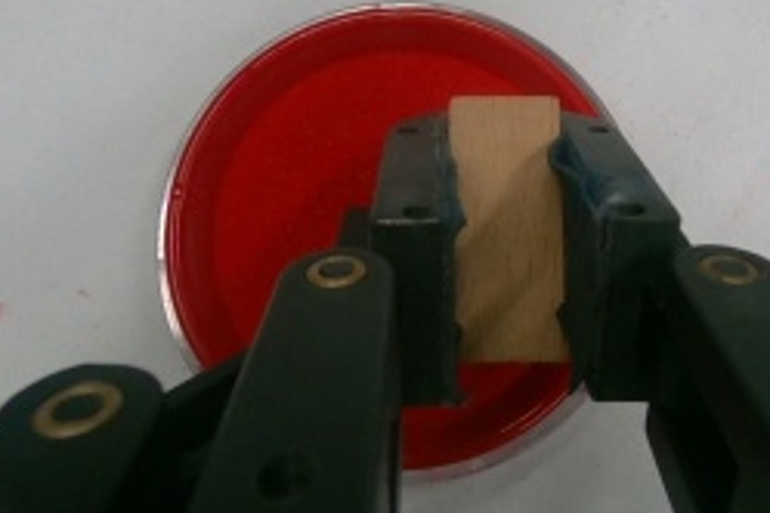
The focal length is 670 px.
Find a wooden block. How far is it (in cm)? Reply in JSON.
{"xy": [502, 128], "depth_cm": 9.9}
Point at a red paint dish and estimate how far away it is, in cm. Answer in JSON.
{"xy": [366, 69], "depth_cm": 11.5}
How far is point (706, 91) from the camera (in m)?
0.129
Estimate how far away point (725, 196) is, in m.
0.125
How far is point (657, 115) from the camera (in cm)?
12.8
